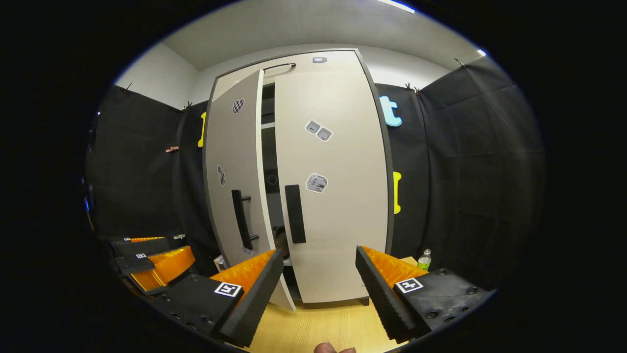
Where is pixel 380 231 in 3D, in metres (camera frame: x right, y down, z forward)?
(0.168, 0.146, 0.353)

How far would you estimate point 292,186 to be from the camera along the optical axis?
0.36m

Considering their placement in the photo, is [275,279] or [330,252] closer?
[275,279]

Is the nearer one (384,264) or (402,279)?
(402,279)

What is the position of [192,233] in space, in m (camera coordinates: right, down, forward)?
(-0.929, 0.454, 0.859)

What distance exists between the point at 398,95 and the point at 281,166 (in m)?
1.15

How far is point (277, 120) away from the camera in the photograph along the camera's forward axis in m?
0.36

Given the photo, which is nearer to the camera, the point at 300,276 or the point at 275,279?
the point at 275,279

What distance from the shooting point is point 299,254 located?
1.237ft

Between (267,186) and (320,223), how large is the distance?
40.7 centimetres

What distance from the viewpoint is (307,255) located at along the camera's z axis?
1.230 ft

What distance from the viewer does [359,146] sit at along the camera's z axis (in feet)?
1.15

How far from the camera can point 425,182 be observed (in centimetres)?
91.5

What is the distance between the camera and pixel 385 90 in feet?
3.01

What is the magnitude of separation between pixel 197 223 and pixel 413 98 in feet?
6.52

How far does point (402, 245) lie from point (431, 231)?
0.25m

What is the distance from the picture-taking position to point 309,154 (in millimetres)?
360

